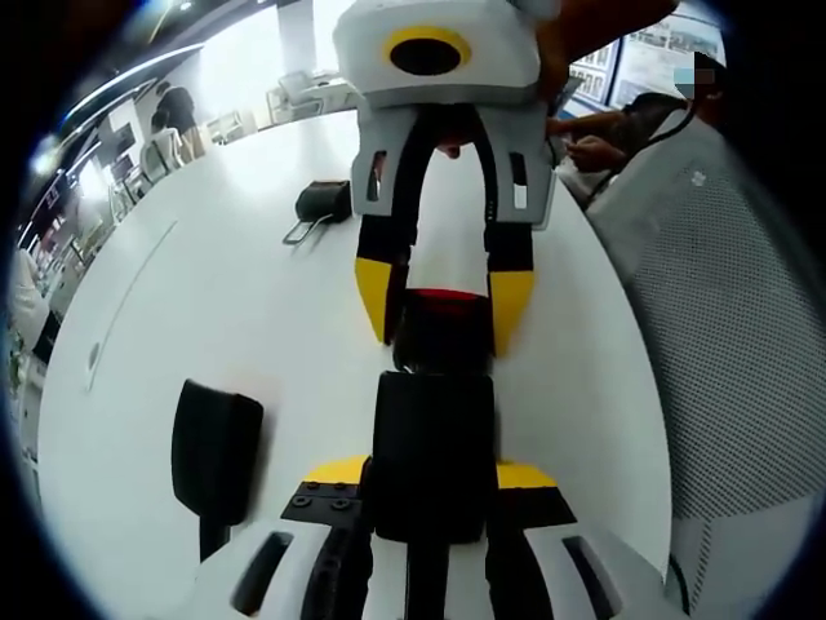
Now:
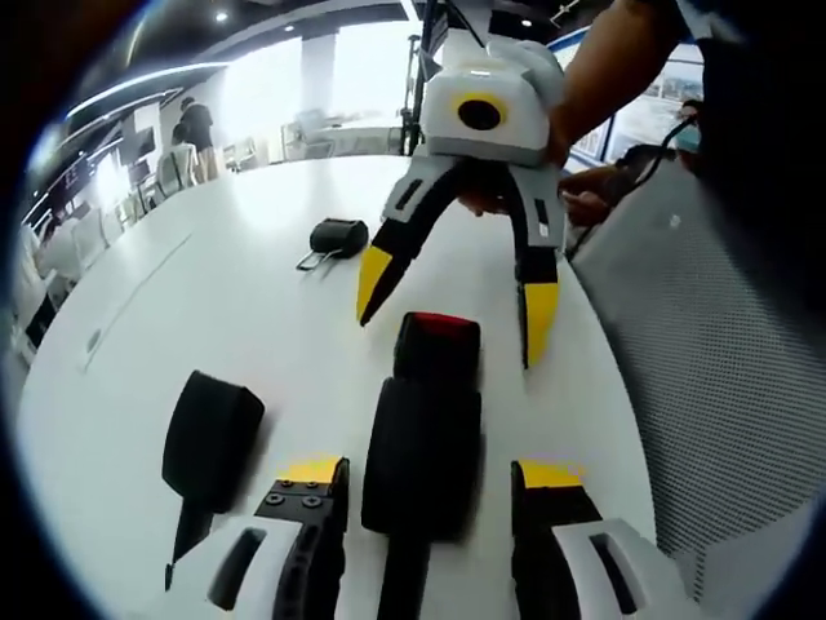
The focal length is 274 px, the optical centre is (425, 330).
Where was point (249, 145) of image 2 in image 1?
[234, 116]
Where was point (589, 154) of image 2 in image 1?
[592, 98]
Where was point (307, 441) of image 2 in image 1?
[311, 438]
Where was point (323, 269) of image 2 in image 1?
[313, 238]
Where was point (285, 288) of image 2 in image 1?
[275, 267]
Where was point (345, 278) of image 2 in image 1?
[338, 245]
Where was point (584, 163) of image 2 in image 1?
[587, 107]
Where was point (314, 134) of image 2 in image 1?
[300, 96]
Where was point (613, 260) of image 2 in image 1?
[632, 214]
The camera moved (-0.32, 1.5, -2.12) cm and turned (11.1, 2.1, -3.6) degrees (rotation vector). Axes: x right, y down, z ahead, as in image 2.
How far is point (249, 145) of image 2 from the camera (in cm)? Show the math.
Same point in image 1: (234, 116)
Lens distortion: too large to triangulate
Depth by eye ≈ 258.7 cm
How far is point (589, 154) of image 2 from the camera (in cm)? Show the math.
Same point in image 1: (592, 98)
Lens distortion: too large to triangulate
Depth by eye ≈ 163.0 cm
